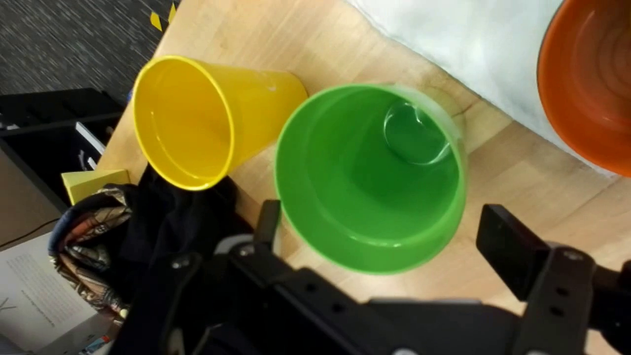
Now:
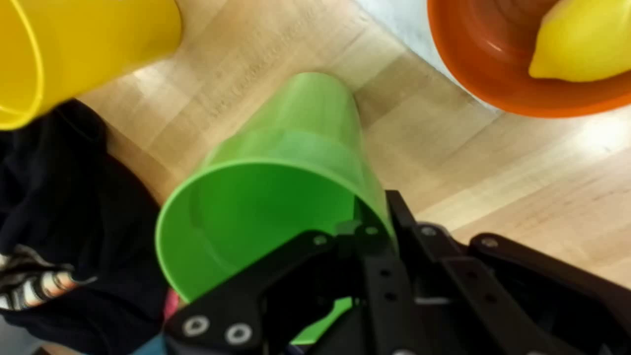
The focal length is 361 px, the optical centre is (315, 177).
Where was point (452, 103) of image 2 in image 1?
[562, 168]
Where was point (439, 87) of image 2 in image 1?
[547, 154]
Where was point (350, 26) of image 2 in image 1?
[457, 103]
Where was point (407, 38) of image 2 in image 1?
[513, 111]
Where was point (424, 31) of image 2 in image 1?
[530, 104]
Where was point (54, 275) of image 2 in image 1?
hidden
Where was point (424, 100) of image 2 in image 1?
[532, 165]
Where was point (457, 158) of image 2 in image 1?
[571, 221]
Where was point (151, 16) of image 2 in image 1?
[291, 103]
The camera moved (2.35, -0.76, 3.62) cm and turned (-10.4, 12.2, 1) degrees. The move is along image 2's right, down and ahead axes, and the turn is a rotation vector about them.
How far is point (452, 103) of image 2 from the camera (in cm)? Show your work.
Match in image 1: (562, 168)
Lens distortion: small
With the camera's turn undone = (562, 168) rotated by (10.4, -12.2, -1) degrees = (465, 103)
Shift in x = 465 - 452 = 13 px
Pixels from centre = 465 - 315 = 150 px
Depth = (focal length * move right - pixels from centre * move ahead) / shift = (361 * 2.35 - 150 * 3.62) / 13 = (848.35 - 543) / 13 = 305.35 / 13 = 23.5 cm
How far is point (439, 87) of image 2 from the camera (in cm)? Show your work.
Match in image 1: (547, 154)
Lens distortion: small
With the camera's turn undone = (547, 154) rotated by (10.4, -12.2, -1) degrees = (454, 89)
Shift in x = 454 - 439 = 15 px
Pixels from centre = 454 - 315 = 139 px
Depth = (focal length * move right - pixels from centre * move ahead) / shift = (361 * 2.35 - 139 * 3.62) / 15 = (848.35 - 503.18) / 15 = 345.17 / 15 = 23.0 cm
